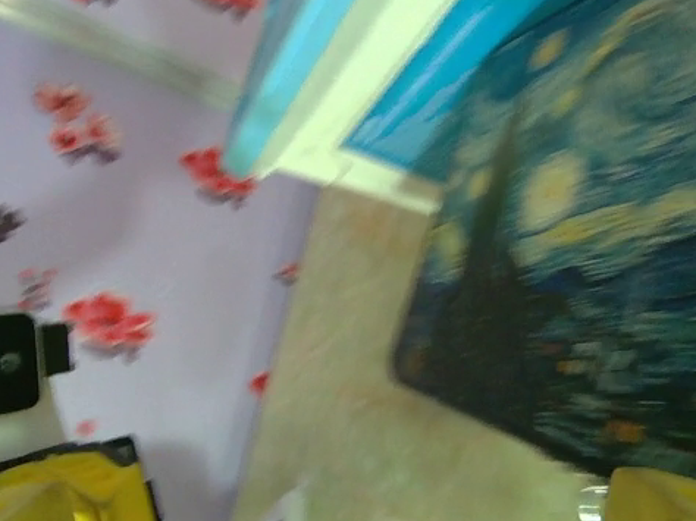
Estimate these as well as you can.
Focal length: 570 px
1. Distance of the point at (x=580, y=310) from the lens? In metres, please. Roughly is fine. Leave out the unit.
0.18
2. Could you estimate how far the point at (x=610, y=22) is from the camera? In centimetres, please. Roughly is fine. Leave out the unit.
22
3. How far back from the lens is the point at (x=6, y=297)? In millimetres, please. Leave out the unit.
728
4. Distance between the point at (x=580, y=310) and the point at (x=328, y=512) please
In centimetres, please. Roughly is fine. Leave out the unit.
37
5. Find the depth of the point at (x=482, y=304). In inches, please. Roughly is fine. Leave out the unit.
9
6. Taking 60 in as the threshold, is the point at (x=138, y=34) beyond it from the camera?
no
